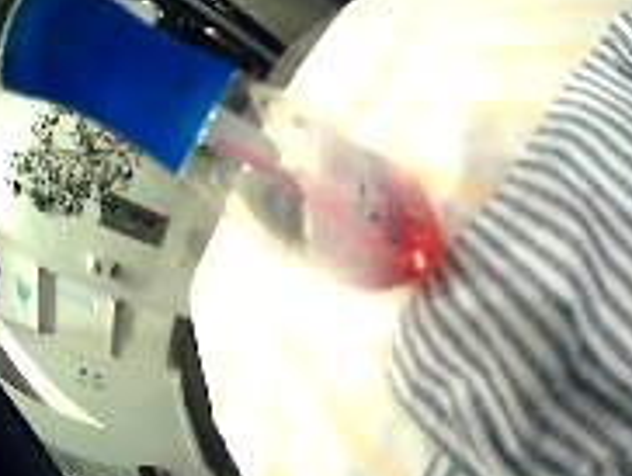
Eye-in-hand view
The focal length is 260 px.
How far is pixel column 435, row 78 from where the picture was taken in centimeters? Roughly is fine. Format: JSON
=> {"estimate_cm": 21}
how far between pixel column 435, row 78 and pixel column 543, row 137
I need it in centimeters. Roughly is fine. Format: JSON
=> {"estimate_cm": 14}
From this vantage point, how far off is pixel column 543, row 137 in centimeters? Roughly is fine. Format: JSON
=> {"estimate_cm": 11}
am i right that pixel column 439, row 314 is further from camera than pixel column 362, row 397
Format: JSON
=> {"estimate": false}
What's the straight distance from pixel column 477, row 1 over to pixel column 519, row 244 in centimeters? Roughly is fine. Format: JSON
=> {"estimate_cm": 30}
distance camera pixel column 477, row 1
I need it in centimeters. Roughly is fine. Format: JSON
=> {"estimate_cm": 19}
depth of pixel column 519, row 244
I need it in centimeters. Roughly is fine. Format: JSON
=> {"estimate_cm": 11}
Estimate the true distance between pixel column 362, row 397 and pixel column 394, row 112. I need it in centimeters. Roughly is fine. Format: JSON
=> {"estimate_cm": 26}
